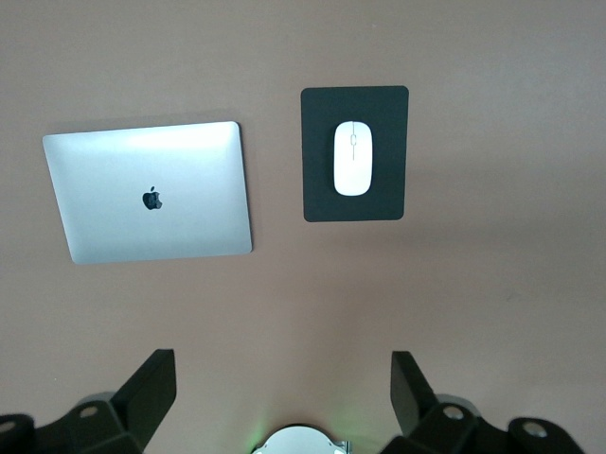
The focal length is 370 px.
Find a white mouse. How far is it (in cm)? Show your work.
Pixel: (352, 134)
Endpoints: (353, 121), (353, 195)
Size in the image = 195 - 121 = 74 px
Real size ≈ 11.1 cm
Distance = focal length × real size / size in the image = 370 × 11.1 / 74 = 55.5 cm
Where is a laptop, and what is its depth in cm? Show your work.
Pixel: (146, 193)
Endpoints: (57, 200), (244, 187)
Size in the image = √((244 - 57)² + (200 - 187)²) = 187 px
Real size ≈ 30.6 cm
Distance = focal length × real size / size in the image = 370 × 30.6 / 187 = 60.5 cm
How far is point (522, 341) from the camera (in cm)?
67.4
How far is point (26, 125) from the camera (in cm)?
56.2
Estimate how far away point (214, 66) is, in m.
0.544
